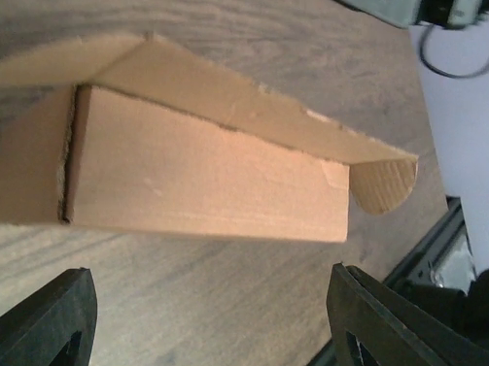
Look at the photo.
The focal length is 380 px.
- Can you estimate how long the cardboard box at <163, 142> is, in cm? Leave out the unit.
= 20.2
